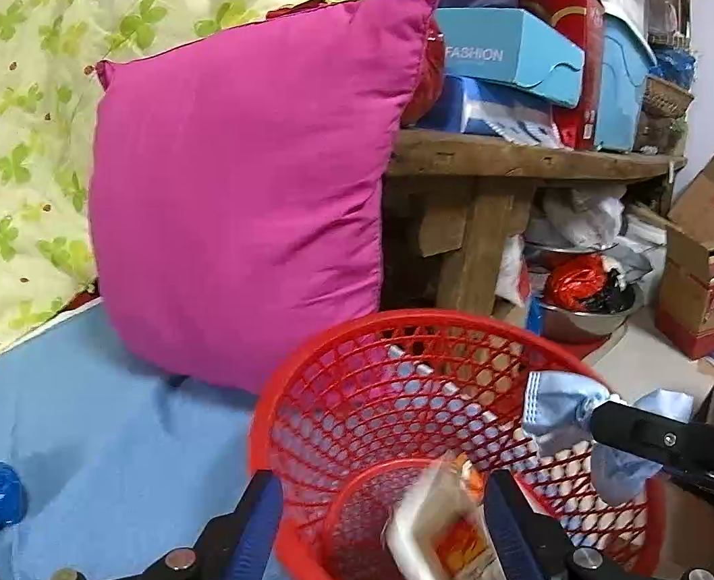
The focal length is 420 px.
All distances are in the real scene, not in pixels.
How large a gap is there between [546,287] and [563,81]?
746 mm

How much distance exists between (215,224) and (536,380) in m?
0.248

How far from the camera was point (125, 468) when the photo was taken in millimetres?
316

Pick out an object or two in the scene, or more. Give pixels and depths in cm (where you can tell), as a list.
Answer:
- red mesh basket (314, 394)
- magenta pillow (246, 192): 29.2 cm
- blue sheet (111, 435): 35.1 cm
- cluttered wooden table (516, 158): 47.8 cm

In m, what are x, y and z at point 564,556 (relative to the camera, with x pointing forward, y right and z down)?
(0.064, 0.043, 0.053)

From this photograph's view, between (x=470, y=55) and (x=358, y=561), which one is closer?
(x=358, y=561)

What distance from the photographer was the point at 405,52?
0.255 m

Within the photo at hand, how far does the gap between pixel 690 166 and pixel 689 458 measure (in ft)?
7.285

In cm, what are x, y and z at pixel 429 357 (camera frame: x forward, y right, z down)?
(30.9, 5.5, 5.1)

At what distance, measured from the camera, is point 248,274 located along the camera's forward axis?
305 millimetres

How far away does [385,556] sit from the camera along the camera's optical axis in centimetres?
25.1

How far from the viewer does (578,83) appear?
0.549 meters

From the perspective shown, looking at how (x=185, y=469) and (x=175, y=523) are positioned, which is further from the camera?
(x=185, y=469)

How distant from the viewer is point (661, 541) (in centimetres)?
14.1

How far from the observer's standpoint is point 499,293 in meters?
0.751

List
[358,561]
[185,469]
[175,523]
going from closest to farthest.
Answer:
[358,561] < [175,523] < [185,469]

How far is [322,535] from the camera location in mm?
267

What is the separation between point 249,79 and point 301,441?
10.27 inches
